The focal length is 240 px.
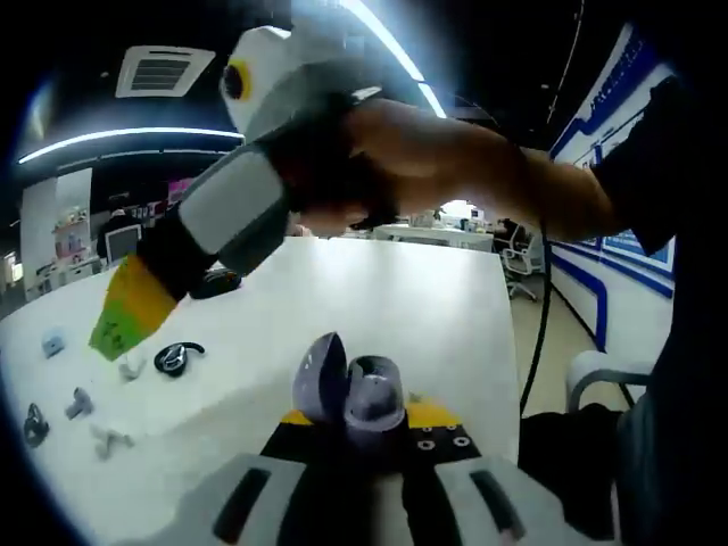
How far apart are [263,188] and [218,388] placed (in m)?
0.131

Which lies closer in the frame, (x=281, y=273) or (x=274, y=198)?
(x=274, y=198)

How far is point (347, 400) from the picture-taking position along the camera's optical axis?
0.273 feet

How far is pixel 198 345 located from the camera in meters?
0.156

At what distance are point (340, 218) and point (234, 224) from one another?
7.0 centimetres

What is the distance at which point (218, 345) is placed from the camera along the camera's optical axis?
0.566 feet

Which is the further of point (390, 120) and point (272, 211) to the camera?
point (390, 120)

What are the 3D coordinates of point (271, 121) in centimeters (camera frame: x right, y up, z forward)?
(-4.7, 7.9, 8.8)

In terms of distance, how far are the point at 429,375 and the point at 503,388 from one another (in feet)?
0.173

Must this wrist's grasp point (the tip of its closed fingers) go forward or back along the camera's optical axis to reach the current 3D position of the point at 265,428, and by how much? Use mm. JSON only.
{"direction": "back", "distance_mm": 23}

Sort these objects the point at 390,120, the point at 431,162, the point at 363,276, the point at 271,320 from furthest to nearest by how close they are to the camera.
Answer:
the point at 363,276
the point at 271,320
the point at 431,162
the point at 390,120

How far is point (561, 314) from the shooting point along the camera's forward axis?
1.962 meters

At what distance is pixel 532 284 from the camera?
290.1 cm

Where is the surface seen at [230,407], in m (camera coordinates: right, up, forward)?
(-0.081, -0.071, 0.110)

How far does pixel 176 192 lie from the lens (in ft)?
6.847

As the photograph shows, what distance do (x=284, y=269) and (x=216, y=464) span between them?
1.325 feet

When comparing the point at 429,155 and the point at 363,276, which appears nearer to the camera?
the point at 429,155

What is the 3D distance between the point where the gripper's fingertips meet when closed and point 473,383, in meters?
0.074

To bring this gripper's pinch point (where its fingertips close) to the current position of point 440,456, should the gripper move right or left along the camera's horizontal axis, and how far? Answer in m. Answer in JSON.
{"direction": "right", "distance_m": 0.024}

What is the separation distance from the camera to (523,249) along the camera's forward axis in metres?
2.449

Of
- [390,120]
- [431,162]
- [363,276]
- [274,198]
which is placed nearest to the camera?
[274,198]

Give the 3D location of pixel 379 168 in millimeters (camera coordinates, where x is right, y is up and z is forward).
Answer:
(5, 57, 107)

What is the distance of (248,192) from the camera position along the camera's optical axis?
6.2cm

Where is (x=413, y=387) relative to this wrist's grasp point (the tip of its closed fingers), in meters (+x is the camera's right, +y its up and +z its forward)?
(0.030, -0.013, 0.016)

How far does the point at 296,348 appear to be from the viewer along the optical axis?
7.12 inches

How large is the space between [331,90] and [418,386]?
16.8cm

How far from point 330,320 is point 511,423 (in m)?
0.182
